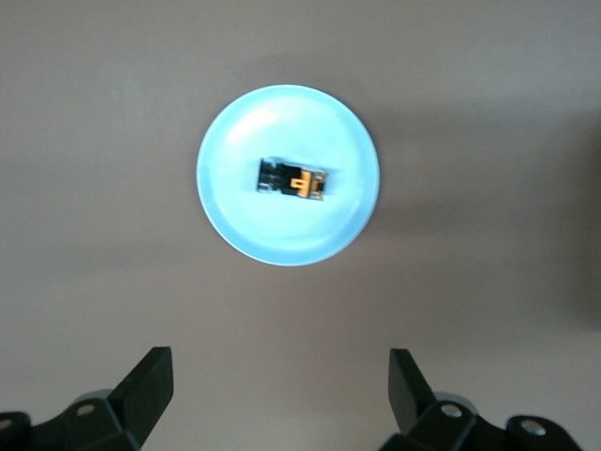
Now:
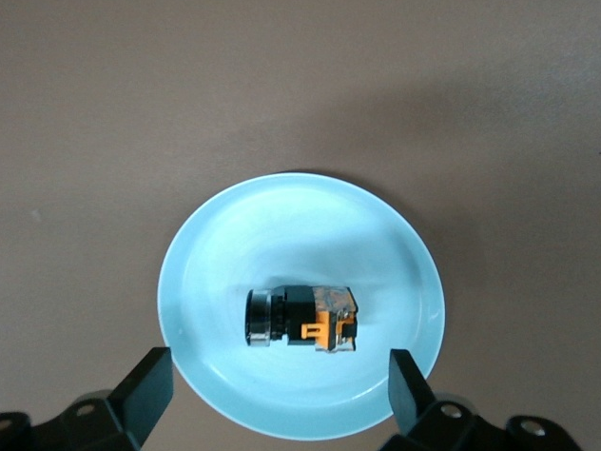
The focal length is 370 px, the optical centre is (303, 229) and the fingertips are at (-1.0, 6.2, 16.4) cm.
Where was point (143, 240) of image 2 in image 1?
[190, 121]
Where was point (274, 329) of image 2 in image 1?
[274, 181]
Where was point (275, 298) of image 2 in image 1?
[277, 163]
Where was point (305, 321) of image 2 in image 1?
[294, 176]
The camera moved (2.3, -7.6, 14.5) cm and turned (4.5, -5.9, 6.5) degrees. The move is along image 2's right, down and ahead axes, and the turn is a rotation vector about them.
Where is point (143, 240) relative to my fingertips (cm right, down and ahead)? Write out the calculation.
Match in image 1: (190, 121)
Lens distortion: small
Without the rotation = (190, 121) rotated by (-4.5, 5.9, -6.5) degrees = (223, 165)
Parallax in x = 223 - 143 = 80 px
Pixels from centre = 223 - 303 = -80 px
Depth = (focal length × move right - pixels from centre × move ahead) / parallax = (370 × 2.3 - (-80) × 14.5) / 80 = (851 - (-1160)) / 80 = 2011 / 80 = 25.1 cm
Right of the camera ≈ -11.0 cm
Down from the camera ≈ 0.7 cm
From the fingertips = (right, down, depth) - fingertips = (-11.0, 0.7, 25.1) - (-1.0, 6.2, 16.4) = (-10.0, -5.5, 8.7) cm
Would closing now pinch that exact spot? no
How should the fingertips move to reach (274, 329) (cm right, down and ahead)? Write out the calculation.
Match in image 1: (274, 181)
Lens distortion: small
Without the rotation = (274, 181) rotated by (-4.5, 5.9, -6.5) degrees = (309, 212)
Parallax in y = 212 - 329 = -117 px
Pixels from centre = 212 - 229 = -17 px
Depth = (focal length × move down - pixels from centre × move ahead) / parallax = (370 × (-7.6) - (-17) × 14.5) / (-117) = (-2812 - (-246.5)) / (-117) = -2565.5 / (-117) = 21.9 cm
Right of the camera = (x - centre x) × depth / focal length = (274 - 303) × 21.9 / 370 = -1.7 cm
Down from the camera = (y - centre y) × depth / focal length = (329 - 229) × 21.9 / 370 = 5.9 cm
From the fingertips = (right, down, depth) - fingertips = (-1.7, 5.9, 21.9) - (-1.0, 6.2, 16.4) = (-0.7, -0.3, 5.5) cm
Would closing now pinch that exact spot? no
